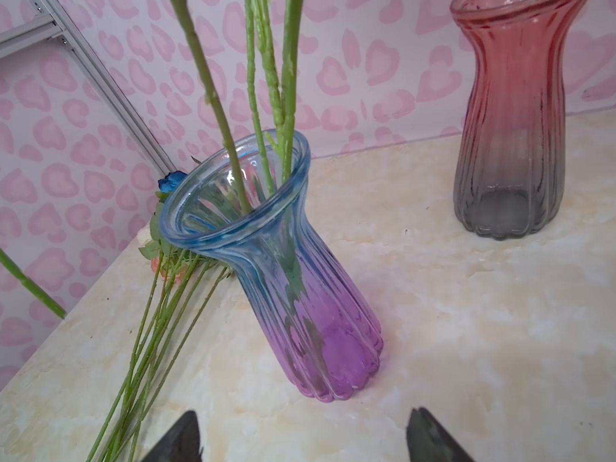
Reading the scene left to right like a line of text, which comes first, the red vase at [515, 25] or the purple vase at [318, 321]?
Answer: The purple vase
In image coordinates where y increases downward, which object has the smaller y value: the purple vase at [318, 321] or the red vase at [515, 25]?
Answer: The red vase
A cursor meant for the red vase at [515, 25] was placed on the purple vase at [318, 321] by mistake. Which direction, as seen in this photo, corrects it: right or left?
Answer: Right
